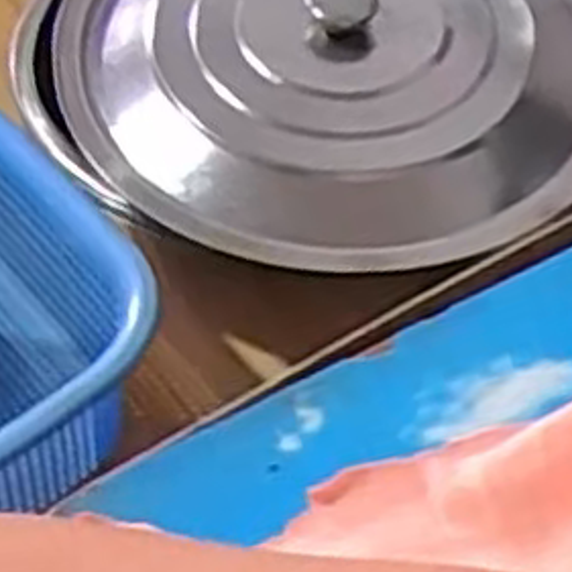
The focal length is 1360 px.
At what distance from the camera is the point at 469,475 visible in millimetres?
394

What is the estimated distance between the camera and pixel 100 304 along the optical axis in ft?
1.72

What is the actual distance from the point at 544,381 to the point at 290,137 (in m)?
0.13

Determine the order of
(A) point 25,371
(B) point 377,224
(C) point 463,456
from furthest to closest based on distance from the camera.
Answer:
1. (A) point 25,371
2. (B) point 377,224
3. (C) point 463,456

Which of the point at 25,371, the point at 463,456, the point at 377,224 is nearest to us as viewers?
the point at 463,456

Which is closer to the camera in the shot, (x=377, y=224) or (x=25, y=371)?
(x=377, y=224)

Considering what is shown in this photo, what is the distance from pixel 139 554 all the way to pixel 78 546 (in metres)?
0.01

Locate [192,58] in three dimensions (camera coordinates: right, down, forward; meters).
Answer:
(-0.037, -0.090, 0.532)

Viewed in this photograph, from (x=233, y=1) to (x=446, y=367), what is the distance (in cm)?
20.2

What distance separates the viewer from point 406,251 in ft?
1.56

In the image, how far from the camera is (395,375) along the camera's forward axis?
43.7 centimetres

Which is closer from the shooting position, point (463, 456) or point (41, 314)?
point (463, 456)

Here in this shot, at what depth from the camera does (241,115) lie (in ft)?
1.67

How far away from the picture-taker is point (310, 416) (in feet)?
1.40

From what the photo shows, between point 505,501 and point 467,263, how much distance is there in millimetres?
109

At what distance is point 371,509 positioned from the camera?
0.39 m

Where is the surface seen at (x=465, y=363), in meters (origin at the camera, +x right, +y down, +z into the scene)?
(0.056, 0.024, 0.438)

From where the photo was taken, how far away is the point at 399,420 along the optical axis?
42.1cm

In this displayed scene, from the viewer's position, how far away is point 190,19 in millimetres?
547

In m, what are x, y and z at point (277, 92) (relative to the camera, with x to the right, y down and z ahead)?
(-0.003, -0.073, 0.508)

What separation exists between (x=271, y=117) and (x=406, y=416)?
137mm

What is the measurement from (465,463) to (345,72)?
0.597 feet
